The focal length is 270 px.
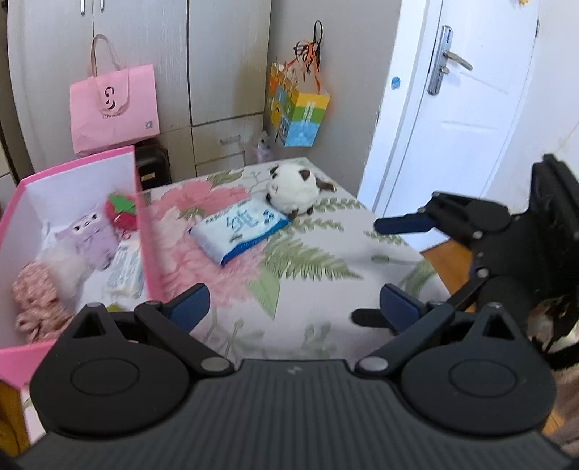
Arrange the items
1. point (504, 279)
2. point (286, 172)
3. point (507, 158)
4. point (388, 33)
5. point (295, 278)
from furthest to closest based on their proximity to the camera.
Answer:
point (507, 158) → point (388, 33) → point (286, 172) → point (295, 278) → point (504, 279)

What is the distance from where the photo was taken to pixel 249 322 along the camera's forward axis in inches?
10.80

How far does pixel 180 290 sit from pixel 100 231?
0.144m

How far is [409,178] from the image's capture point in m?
0.837

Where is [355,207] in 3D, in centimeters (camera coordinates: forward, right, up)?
(45.2, 10.8, 2.7)

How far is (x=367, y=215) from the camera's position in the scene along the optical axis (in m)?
0.439

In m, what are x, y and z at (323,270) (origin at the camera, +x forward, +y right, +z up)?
(0.341, 0.039, -0.060)

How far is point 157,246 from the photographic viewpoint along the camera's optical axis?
337mm

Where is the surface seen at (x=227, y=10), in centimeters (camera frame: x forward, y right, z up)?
(76.1, -24.7, 80.2)

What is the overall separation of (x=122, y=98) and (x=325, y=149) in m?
0.705

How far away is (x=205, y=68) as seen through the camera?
2.886 ft

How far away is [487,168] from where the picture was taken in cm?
107.0

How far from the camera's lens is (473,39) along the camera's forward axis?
1.809ft

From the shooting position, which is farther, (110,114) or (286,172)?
(110,114)

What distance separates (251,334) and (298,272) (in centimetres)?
10.2

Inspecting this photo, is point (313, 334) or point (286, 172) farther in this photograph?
point (286, 172)

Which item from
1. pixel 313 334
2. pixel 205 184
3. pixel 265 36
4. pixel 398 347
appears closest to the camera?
pixel 398 347

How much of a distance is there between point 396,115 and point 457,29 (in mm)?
358

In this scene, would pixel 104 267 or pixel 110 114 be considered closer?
pixel 104 267

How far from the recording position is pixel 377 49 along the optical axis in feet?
1.799

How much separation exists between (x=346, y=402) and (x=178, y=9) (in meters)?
1.084

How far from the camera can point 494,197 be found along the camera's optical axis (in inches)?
47.43

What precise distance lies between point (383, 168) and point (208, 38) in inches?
31.09
